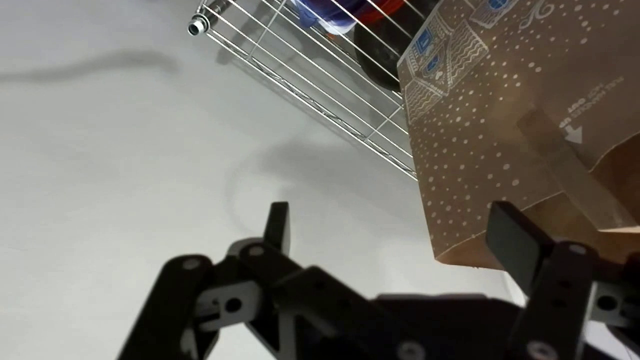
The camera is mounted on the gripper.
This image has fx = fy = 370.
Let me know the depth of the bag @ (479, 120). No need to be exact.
Roughly 32 cm
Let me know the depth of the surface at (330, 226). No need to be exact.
Roughly 65 cm
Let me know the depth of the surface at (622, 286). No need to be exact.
Roughly 11 cm
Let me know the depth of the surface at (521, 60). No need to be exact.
Roughly 31 cm
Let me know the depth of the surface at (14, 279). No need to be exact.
Roughly 35 cm
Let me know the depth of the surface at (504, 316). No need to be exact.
Roughly 9 cm
